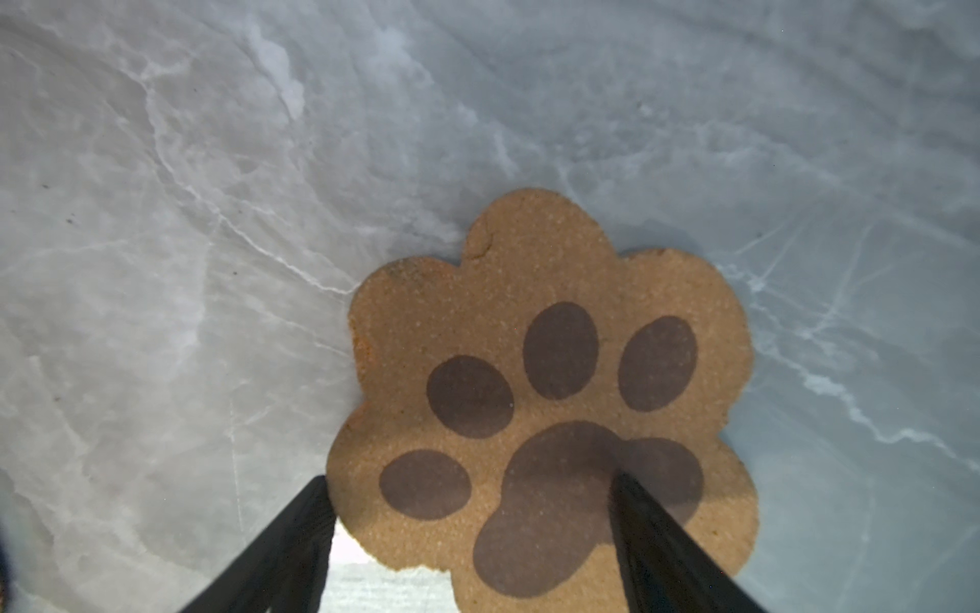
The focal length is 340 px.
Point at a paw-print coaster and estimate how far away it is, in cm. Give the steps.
Pixel: (556, 362)
Edge pixels: (365, 401), (734, 401)
Span in pixels = 734 - 365 = 369 px
Physical span ≈ 10.1 cm
Depth = focal length · physical span / span in pixels = 340 · 10.1 / 369 = 9.3 cm
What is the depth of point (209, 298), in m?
0.100
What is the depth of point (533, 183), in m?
0.093
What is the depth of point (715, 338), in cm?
9.3
